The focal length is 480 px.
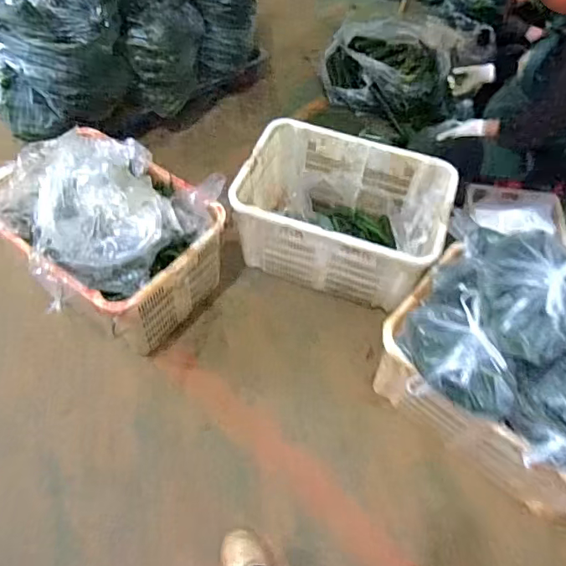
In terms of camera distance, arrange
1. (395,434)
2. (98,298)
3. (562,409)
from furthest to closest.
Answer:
1. (395,434)
2. (98,298)
3. (562,409)

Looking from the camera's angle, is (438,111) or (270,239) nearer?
(270,239)

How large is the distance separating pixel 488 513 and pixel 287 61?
6.888 feet

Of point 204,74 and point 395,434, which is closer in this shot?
point 395,434

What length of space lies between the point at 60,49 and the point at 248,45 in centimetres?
81.2

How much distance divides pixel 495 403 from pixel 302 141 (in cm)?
106.5

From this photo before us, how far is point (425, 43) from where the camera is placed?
2.07 meters

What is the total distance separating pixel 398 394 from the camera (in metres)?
1.43

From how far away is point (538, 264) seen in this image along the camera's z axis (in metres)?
1.02

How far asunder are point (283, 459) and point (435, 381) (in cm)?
54.6

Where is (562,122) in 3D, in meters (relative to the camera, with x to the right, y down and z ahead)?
(0.825, -0.473, 1.422)

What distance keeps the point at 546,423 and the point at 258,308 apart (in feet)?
3.06

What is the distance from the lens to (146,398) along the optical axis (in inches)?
57.91

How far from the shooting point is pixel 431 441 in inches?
54.46

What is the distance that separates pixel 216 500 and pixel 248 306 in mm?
625

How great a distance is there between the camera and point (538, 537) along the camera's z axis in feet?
4.09

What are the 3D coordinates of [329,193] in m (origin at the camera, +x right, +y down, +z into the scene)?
(0.158, -0.303, 1.634)

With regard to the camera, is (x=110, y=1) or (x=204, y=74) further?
(x=204, y=74)

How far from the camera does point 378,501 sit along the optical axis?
4.392ft

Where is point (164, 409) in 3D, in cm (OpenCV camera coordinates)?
(-35.7, 38.2, 145.2)

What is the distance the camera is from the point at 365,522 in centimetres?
131.4

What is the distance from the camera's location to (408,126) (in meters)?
2.06

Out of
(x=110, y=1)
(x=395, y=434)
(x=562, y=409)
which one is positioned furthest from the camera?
(x=110, y=1)
